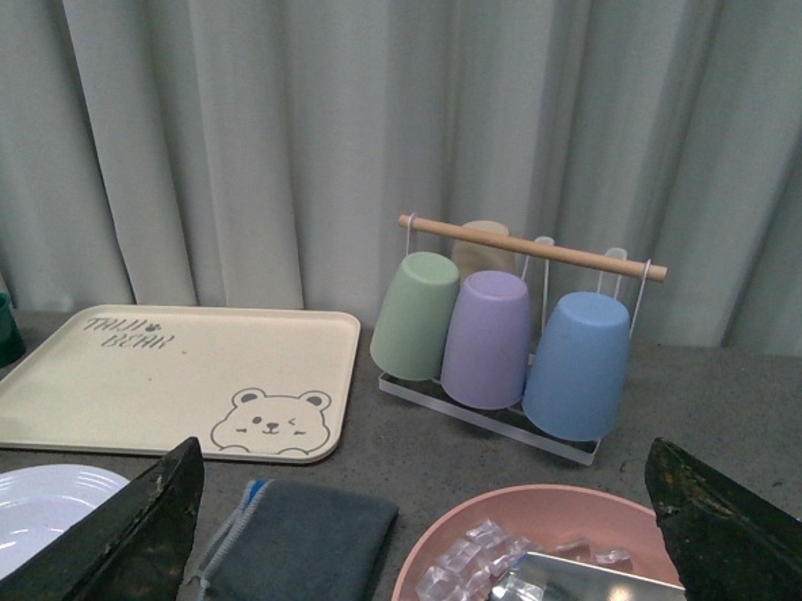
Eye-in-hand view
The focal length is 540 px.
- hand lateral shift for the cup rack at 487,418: Right: 11 cm.
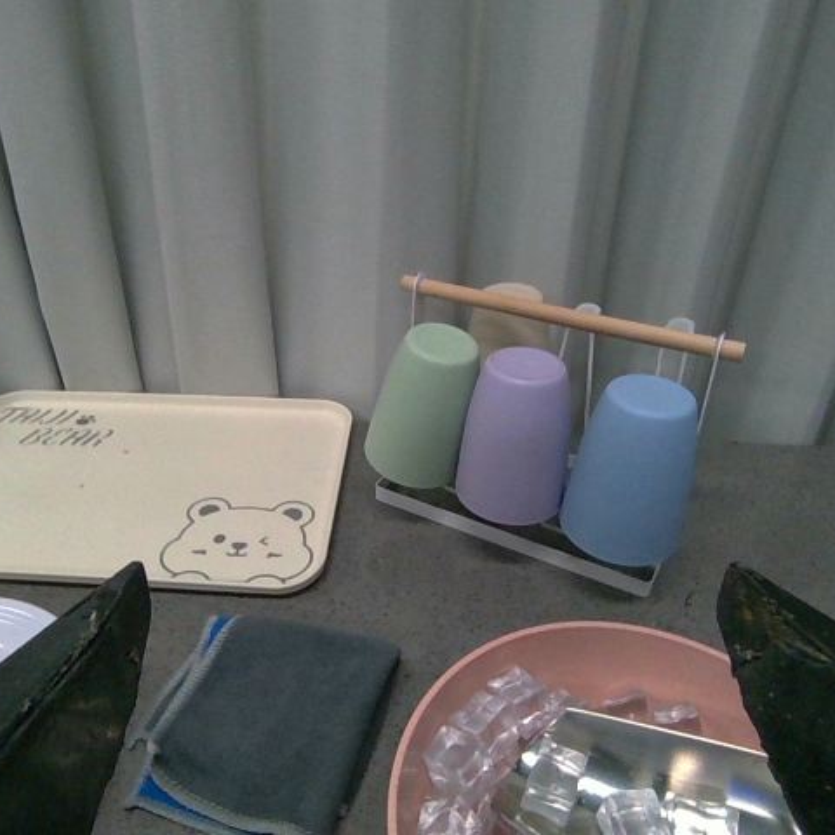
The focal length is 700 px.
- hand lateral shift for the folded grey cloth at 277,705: Left: 6 cm.
